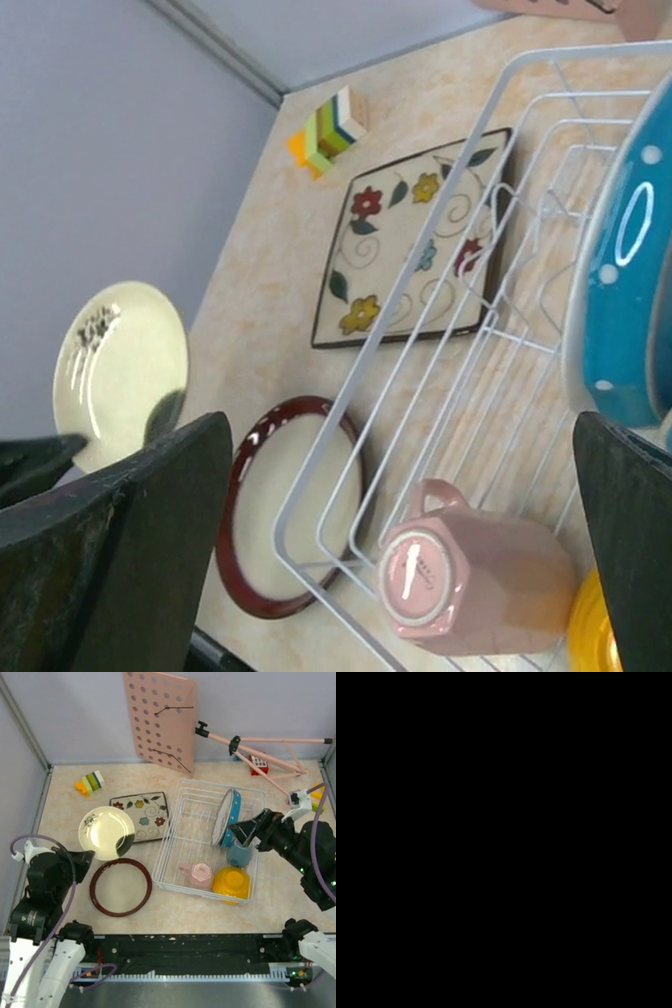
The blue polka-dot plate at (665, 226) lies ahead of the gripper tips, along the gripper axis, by 106 mm.
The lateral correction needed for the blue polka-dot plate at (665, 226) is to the right.
